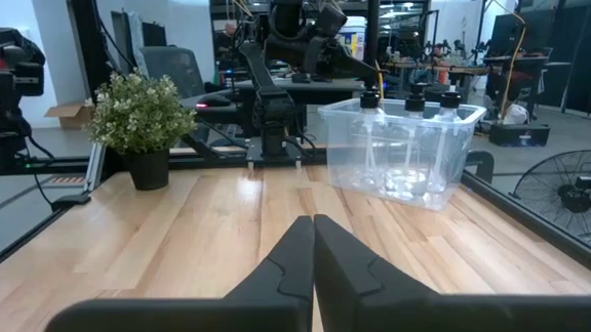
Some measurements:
Q: What distance is point (581, 249) from the camera at?
A: 418mm
Q: Distance of point (426, 200) from the lens?
A: 555mm
Q: Looking at this photo, what's the depth of point (53, 25)?
A: 4534mm
Q: Quick one: depth of point (501, 185)?
A: 2857mm
